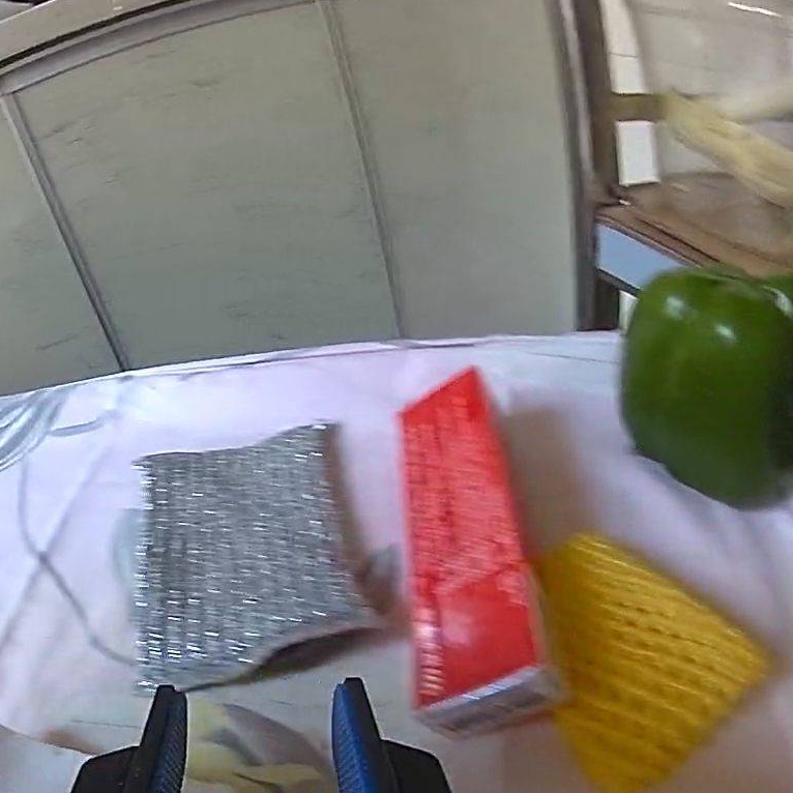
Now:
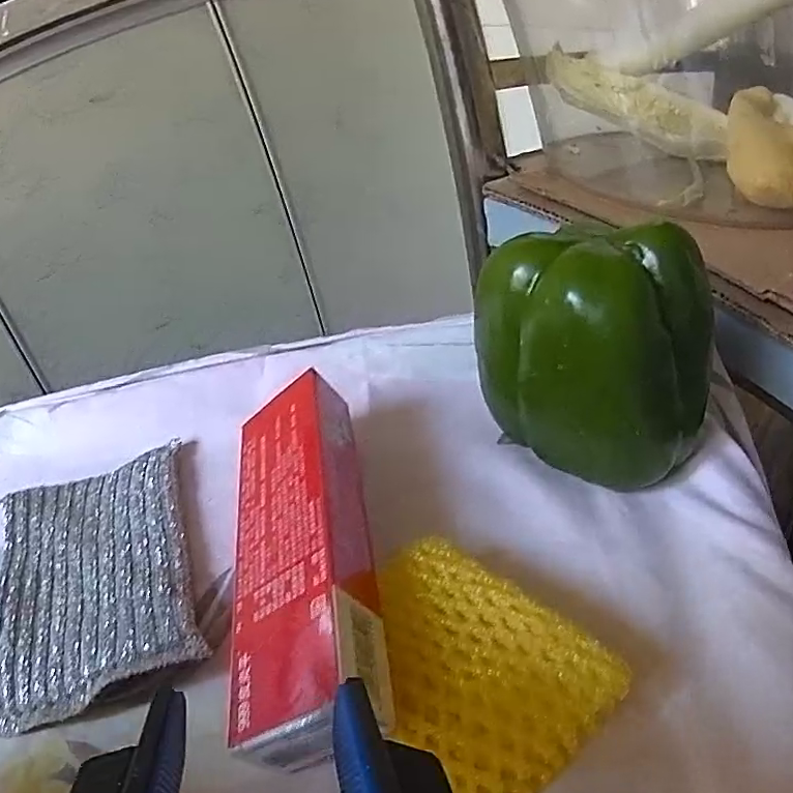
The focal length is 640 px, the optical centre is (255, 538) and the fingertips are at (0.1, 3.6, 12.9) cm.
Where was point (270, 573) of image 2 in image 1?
[449, 550]
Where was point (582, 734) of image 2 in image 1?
[722, 715]
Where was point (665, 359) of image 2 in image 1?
[789, 395]
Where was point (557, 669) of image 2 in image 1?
[705, 654]
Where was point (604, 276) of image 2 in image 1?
[748, 316]
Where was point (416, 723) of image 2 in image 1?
[580, 694]
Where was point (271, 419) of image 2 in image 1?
[434, 410]
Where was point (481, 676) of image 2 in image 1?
[639, 656]
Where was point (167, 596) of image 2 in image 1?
[330, 567]
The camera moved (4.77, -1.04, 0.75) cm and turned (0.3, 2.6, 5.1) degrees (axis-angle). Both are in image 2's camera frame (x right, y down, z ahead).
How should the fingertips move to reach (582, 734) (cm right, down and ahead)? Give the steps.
Match in image 1: (722, 715)
Lens distortion: too large to triangulate
Depth ≈ 13.7 cm
Right of the camera ≈ 8.0 cm
Down from the camera ≈ 4.8 cm
Offset = (right, down, depth) − fingertips = (8.0, 4.8, 13.7) − (0.1, 3.6, 12.9) = (7.9, 1.2, 0.8) cm
Would the fingertips close on that exact spot? no
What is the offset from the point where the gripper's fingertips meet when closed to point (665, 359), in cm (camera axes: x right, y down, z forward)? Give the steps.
Match in image 1: (789, 395)
Lens distortion: too large to triangulate
Depth ≈ 15.5 cm
Right of the camera ≈ 12.1 cm
Down from the camera ≈ -5.3 cm
Offset = (right, down, depth) − fingertips = (12.1, -5.3, 15.5) − (0.1, 3.6, 12.9) = (12.0, -8.9, 2.6) cm
Would the fingertips close on that exact spot? no
